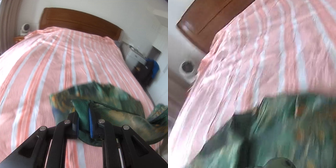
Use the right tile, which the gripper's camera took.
The actual distance between the spot at (298, 85) and the jacket at (322, 129) is close to 245 millimetres.
Of the pair the spot at (209, 51) and the jacket at (322, 129), the one farther out is the spot at (209, 51).
The camera sees the spot at (284, 7) at a depth of 1189 millimetres.
Of the spot at (204, 142) and the spot at (290, 1), the one farther from the camera is the spot at (290, 1).
